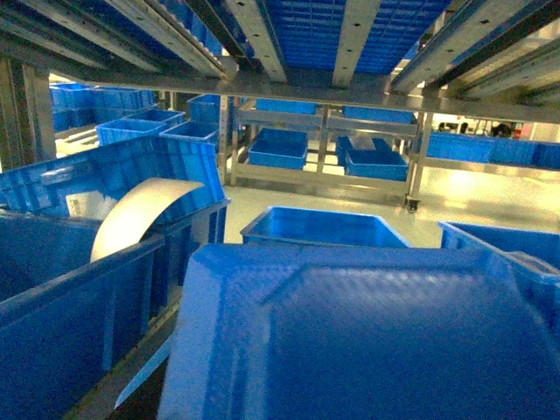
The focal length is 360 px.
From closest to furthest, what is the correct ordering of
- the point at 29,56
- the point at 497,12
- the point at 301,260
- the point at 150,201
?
1. the point at 301,260
2. the point at 497,12
3. the point at 150,201
4. the point at 29,56

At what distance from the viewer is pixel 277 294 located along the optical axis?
118mm

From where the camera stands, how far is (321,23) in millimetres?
511

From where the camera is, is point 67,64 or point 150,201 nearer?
point 150,201

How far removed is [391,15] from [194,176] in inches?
20.80

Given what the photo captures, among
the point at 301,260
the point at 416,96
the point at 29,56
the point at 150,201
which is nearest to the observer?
the point at 301,260

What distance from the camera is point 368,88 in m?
0.773

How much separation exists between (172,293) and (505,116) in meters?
0.807

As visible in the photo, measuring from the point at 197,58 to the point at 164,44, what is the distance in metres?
0.081

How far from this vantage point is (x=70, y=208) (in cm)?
63.1

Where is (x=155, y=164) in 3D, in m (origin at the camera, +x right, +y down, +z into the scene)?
(-0.244, -0.098, 0.646)

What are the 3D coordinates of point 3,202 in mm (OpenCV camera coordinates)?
(-521, -29, 642)

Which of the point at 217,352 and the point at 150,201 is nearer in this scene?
the point at 217,352

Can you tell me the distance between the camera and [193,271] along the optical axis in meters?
0.134

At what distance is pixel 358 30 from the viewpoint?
47.2 cm

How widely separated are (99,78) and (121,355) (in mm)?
553

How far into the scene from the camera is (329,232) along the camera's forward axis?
106.4 centimetres

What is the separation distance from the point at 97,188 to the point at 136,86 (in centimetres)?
25.2

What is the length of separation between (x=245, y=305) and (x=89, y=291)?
35.9cm

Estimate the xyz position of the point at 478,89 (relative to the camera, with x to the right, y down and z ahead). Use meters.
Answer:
(0.396, -0.271, 0.737)

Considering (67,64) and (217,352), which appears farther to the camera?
(67,64)

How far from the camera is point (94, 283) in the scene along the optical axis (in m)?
0.405

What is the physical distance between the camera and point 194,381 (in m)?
0.100
